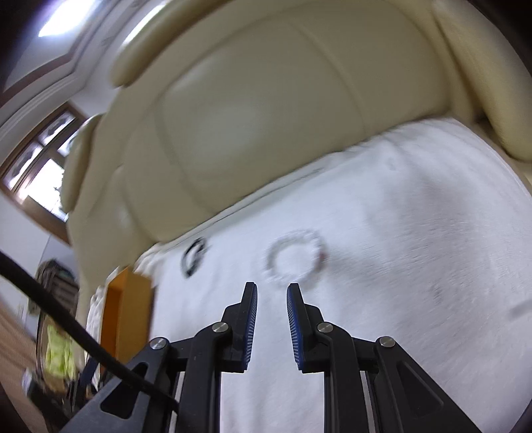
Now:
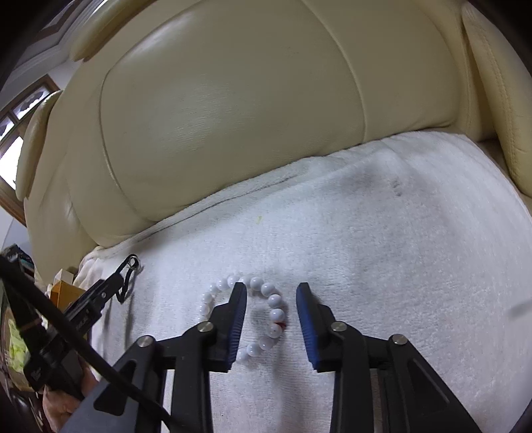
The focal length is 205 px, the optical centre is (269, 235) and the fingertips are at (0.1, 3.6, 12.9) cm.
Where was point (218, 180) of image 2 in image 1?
[267, 175]
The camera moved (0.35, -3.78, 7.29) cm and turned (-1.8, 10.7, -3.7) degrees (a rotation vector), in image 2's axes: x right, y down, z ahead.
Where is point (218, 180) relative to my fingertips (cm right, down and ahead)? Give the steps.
Match in image 1: (267, 175)
Lens distortion: too large to triangulate
Estimated depth ≈ 19.5 cm
Right of the camera ≈ -5.1 cm
Down from the camera ≈ -5.5 cm
Offset = (right, down, depth) - fingertips = (-5.1, -5.5, 19.5) - (0.1, 3.6, 12.9) = (-5.2, -9.1, 6.6) cm
Between the fingers? no
